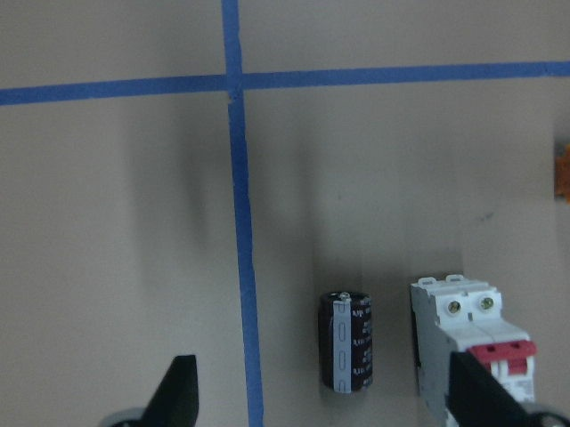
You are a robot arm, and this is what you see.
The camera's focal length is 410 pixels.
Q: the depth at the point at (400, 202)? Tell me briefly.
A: 10.3 inches or so.
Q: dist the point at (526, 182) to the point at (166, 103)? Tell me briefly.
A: Best guess: 9.2 inches.
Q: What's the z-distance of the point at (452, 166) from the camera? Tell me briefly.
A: About 10.3 inches from the camera.
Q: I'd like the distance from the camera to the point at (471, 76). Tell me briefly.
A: Maybe 10.2 inches.
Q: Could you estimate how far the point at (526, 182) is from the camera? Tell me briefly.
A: 10.3 inches.
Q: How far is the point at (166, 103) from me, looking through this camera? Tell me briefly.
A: 10.0 inches or so.
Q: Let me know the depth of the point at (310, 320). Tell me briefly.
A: About 10.3 inches.
